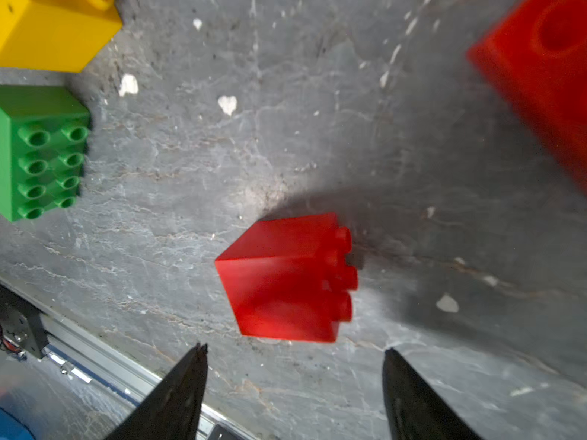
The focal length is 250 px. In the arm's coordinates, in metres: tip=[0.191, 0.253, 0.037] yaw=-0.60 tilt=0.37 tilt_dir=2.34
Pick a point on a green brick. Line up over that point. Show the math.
Green brick: pixel (33, 122)
Going straight down, the gripper lands at: (320, 307)
Gap right in the image ≈ -0.122 m
Gap up in the image ≈ 0.077 m
Image right, in the arm's axes = (cos(yaw), sin(yaw)) = (cos(-0.60), sin(-0.60)) = (0.825, -0.565)
Image up, in the arm's axes = (-sin(yaw), cos(yaw)) = (0.565, 0.825)
Move = gap right · image right + gap up · image up = -0.122 · (0.825, -0.565) + 0.077 · (0.565, 0.825) = (-0.057, 0.132) m
Target = tip + move = (0.191, 0.253) + (-0.057, 0.132) = (0.134, 0.385) m
Length of the move = √((-0.057)² + 0.132²) = 0.144 m
Already lined up (within 0.02 m)? 0.144 ≥ 0.02, so no
